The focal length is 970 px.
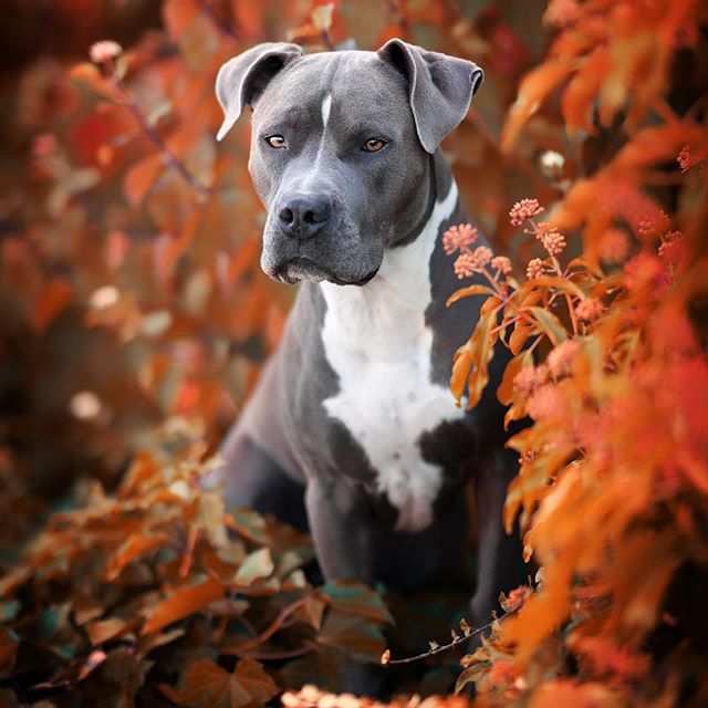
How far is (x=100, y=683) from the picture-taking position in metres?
2.60

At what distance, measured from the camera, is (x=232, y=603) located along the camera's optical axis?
2623 millimetres

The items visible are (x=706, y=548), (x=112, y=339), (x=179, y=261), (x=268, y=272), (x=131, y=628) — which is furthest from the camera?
(x=112, y=339)

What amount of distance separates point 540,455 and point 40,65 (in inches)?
158

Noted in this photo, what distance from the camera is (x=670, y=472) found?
136 centimetres

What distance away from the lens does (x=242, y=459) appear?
10.5ft

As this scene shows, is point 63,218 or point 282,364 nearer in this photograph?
point 282,364

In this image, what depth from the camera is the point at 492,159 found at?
3.15m

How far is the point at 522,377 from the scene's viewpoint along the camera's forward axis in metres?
1.76

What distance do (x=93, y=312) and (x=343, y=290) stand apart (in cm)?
205

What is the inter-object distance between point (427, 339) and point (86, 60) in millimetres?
3682

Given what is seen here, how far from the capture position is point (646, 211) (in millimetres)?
1513

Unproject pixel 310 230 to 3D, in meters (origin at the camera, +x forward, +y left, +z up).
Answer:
(2.15, 0.10, 0.27)

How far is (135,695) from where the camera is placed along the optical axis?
2555mm

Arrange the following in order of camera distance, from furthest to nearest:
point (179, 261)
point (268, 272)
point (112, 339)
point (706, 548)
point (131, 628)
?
point (112, 339), point (179, 261), point (131, 628), point (268, 272), point (706, 548)

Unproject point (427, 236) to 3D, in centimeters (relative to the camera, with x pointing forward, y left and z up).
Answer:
(240, -18, 29)

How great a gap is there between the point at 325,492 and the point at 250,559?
0.27 m

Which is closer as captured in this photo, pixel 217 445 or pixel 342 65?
pixel 342 65

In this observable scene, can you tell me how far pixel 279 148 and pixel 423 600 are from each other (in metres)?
1.48

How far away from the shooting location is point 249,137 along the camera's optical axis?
341 cm

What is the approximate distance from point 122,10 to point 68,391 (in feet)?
6.34

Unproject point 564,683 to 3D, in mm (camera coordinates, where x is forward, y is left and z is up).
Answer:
(1465, -317, -495)

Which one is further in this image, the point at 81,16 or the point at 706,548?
the point at 81,16
